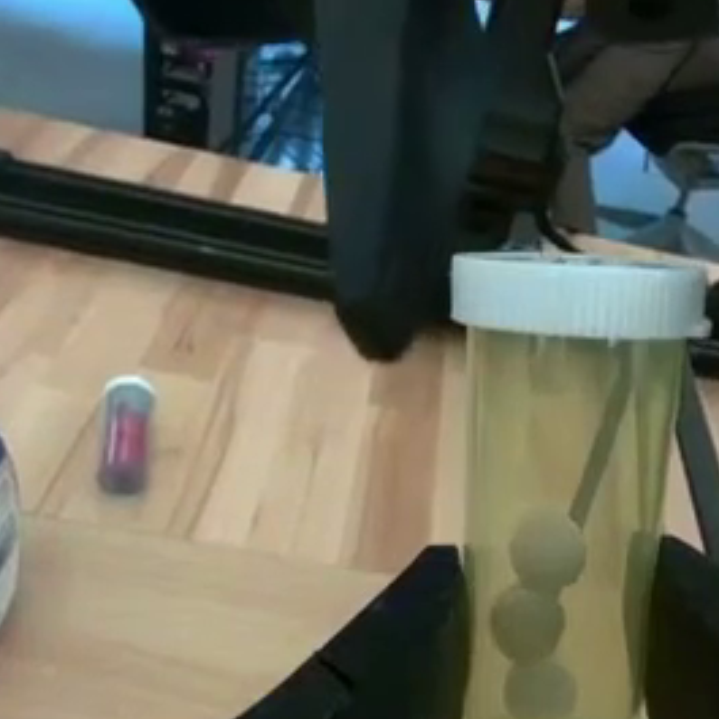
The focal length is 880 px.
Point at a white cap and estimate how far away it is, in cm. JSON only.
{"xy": [565, 297], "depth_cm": 8.3}
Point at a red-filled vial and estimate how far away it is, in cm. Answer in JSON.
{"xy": [131, 397], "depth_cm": 44.5}
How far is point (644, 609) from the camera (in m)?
0.096
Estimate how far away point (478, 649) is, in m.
0.100
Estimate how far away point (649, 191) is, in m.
2.626
